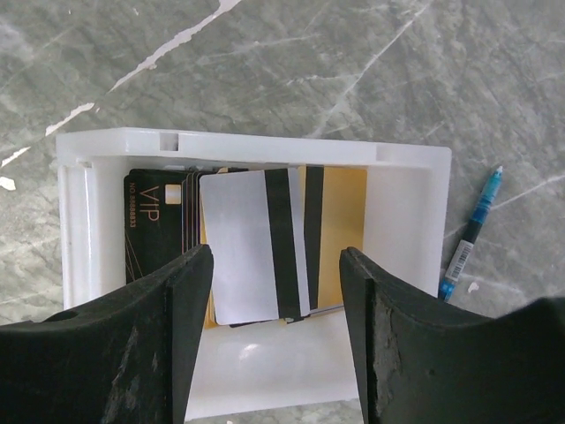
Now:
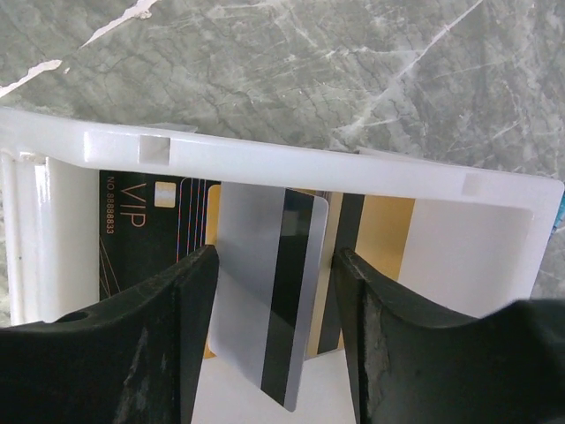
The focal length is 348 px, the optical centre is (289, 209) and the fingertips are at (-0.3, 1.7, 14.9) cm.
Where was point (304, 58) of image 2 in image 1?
[270, 87]
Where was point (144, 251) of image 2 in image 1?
[159, 239]
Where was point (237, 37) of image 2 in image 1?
[219, 76]
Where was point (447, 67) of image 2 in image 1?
[380, 85]
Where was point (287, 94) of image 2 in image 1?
[260, 114]
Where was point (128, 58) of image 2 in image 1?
[141, 98]
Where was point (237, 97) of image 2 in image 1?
[222, 119]
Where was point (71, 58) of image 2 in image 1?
[100, 101]
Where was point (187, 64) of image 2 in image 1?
[184, 98]
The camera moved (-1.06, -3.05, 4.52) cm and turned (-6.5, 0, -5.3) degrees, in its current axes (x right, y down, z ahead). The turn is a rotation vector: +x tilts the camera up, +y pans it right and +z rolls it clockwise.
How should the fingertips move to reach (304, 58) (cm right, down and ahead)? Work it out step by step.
Match in image 1: (270, 87)
Lens distortion: small
With the camera's turn undone = (270, 87) rotated by (6.5, 0, 5.3) degrees = (283, 39)
Shift in x = 283 - 304 = -21 px
Pixels from centre = 283 - 289 = -6 px
Depth = (focal length * move right - pixels from centre * move ahead) / shift = (348 * (-1.06) - (-6) * 4.52) / (-21) = (-368.88 - (-27.12)) / (-21) = -341.76 / (-21) = 16.3 cm
Right of the camera = (x - centre x) * depth / focal length = (304 - 289) * 16.3 / 348 = 0.7 cm
Down from the camera = (y - centre y) * depth / focal length = (58 - 209) * 16.3 / 348 = -7.1 cm
Offset = (right, down, depth) - fingertips = (0.7, -7.1, 16.3) - (-0.3, 1.7, 14.9) = (1.0, -8.8, 1.4) cm
Between the fingers? no
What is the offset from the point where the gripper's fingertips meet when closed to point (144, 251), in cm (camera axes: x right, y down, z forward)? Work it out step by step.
Match in image 1: (159, 239)
Lens distortion: small
With the camera's turn undone = (159, 239) rotated by (6.5, 0, 5.3) degrees = (159, 187)
Shift in y = 187 - 251 = -64 px
Pixels from centre = 187 - 209 = -22 px
Depth = (focal length * move down - pixels from centre * move ahead) / shift = (348 * (-3.05) - (-22) * 4.52) / (-64) = (-1061.4 - (-99.44)) / (-64) = -961.96 / (-64) = 15.0 cm
Right of the camera = (x - centre x) * depth / focal length = (144 - 289) * 15.0 / 348 = -6.2 cm
Down from the camera = (y - centre y) * depth / focal length = (251 - 209) * 15.0 / 348 = 1.8 cm
Offset = (right, down, depth) - fingertips = (-6.2, 1.8, 15.0) - (-0.3, 1.7, 14.9) = (-5.9, 0.1, 0.1) cm
Between the fingers? no
